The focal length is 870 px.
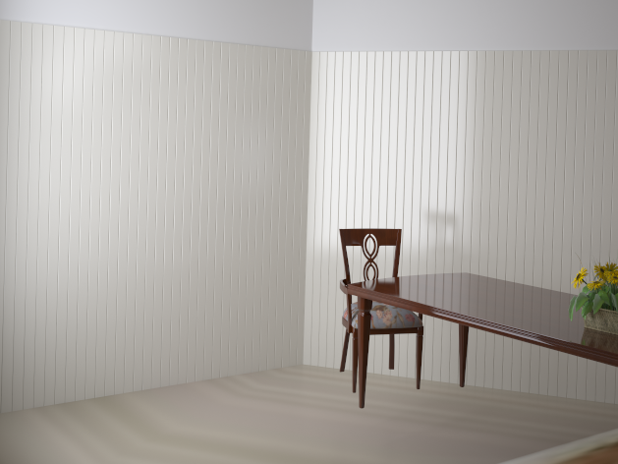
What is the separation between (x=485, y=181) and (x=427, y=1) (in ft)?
3.67

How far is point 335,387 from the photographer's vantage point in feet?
16.6

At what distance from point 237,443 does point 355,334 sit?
2.39 ft

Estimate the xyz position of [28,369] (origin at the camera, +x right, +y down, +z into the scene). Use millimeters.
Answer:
(-1408, 683, 4625)

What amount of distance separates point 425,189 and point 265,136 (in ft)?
3.32

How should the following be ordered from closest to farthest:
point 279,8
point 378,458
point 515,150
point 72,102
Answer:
point 378,458, point 72,102, point 515,150, point 279,8

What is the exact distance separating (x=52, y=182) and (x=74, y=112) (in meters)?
0.37

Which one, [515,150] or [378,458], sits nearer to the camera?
[378,458]

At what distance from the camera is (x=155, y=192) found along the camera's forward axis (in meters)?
4.88

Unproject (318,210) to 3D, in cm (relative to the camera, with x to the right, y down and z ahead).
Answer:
(6, -13, 541)

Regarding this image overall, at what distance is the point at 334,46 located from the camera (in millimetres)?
5282

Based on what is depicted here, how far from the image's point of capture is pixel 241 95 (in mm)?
5102

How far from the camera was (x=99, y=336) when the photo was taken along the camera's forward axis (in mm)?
4809

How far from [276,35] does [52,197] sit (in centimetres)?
161

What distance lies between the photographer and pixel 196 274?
16.7 feet

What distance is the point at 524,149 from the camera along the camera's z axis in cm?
485

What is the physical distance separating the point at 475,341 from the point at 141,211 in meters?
2.03

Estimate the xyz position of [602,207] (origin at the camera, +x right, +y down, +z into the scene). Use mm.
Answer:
(1624, -128, 4699)

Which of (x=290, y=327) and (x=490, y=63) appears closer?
(x=490, y=63)

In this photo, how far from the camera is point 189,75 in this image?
4.91 metres

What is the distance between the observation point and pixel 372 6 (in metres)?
5.16

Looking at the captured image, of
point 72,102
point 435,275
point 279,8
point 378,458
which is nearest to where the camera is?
point 378,458

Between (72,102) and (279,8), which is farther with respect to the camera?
(279,8)
